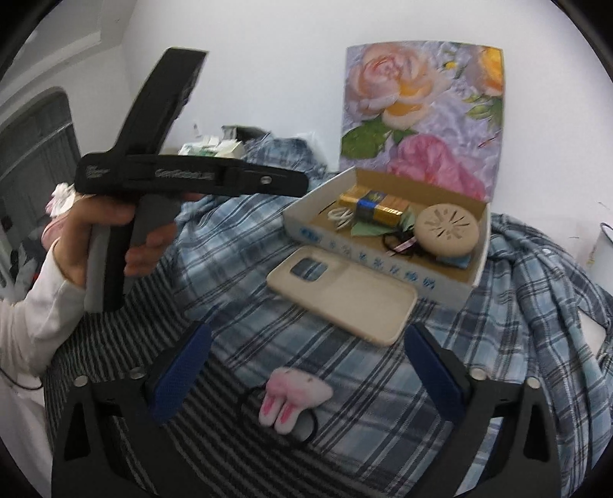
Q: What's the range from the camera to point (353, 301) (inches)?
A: 8.7
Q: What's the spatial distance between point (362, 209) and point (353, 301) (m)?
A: 0.127
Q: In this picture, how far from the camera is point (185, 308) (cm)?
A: 23.2
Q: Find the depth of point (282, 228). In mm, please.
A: 331
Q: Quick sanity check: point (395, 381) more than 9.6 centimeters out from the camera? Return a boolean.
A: true
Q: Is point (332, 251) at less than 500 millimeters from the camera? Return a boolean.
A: true
